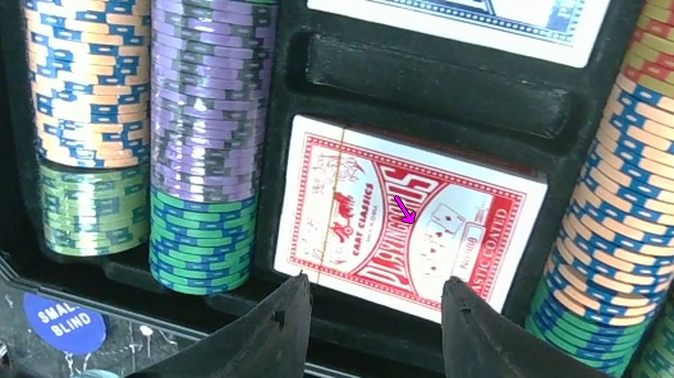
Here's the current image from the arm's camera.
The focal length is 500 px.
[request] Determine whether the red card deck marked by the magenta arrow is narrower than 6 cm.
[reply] no
